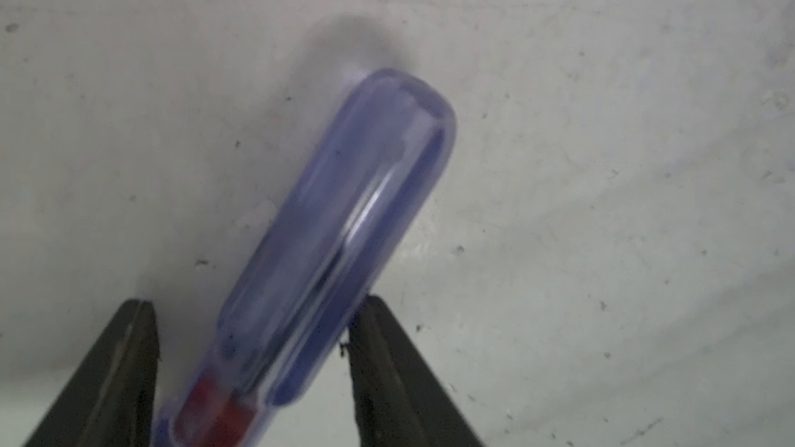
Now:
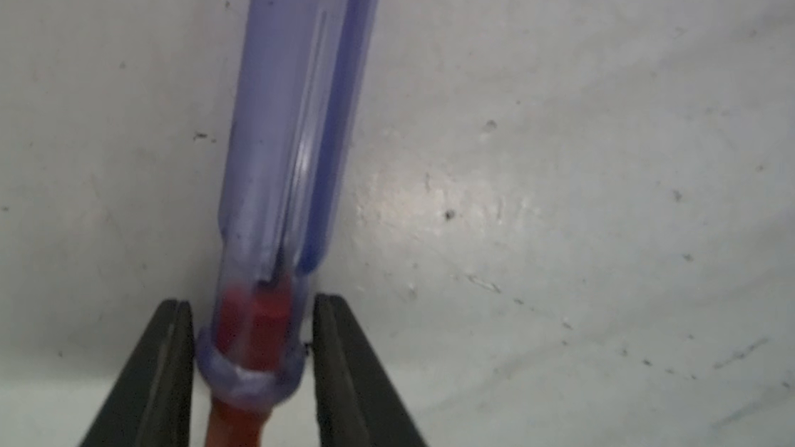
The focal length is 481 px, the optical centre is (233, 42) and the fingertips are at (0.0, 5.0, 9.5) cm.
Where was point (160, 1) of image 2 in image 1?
[174, 140]
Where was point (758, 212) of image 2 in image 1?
[661, 316]
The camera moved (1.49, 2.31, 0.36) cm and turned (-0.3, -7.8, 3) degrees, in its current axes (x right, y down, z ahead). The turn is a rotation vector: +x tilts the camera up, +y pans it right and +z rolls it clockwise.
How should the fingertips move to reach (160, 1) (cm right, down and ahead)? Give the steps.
In image 1: (174, 140)
Lens distortion: small
With the camera's turn undone = (174, 140) rotated by (0.3, 7.8, -3) degrees = (245, 138)
Parallax in y = 138 - 1 = 137 px
Pixels from centre = 138 - 42 = 96 px
Depth = (focal length * move down - pixels from centre * move ahead) / parallax = (481 * 2.31 - 96 * 0.36) / 137 = (1111.11 - 34.56) / 137 = 1076.55 / 137 = 7.9 cm
Right of the camera = (x - centre x) * depth / focal length = (160 - 233) * 7.9 / 481 = -1.2 cm
Down from the camera = (y - centre y) * depth / focal length = (1 - 42) * 7.9 / 481 = -0.7 cm
Offset = (right, down, depth) - fingertips = (-1.2, -0.7, 7.9) - (0.0, 5.0, 9.5) = (-1.2, -5.7, -1.6) cm
Is that point where the fingertips would close? no
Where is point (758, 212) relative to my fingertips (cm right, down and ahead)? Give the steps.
In image 1: (661, 316)
Lens distortion: small
With the camera's turn undone = (661, 316) rotated by (0.3, 7.8, -3) degrees = (811, 326)
Parallax in y = 326 - 212 = 114 px
Pixels from centre = 326 - 42 = 284 px
Depth = (focal length * move down - pixels from centre * move ahead) / parallax = (481 * 2.31 - 284 * 0.36) / 114 = (1111.11 - 102.24) / 114 = 1008.87 / 114 = 8.8 cm
Right of the camera ≈ 9.6 cm
Down from the camera ≈ 2.9 cm
Offset = (right, down, depth) - fingertips = (9.6, 2.9, 8.8) - (0.0, 5.0, 9.5) = (9.6, -2.1, -0.7) cm
Is that point where the fingertips would close? no
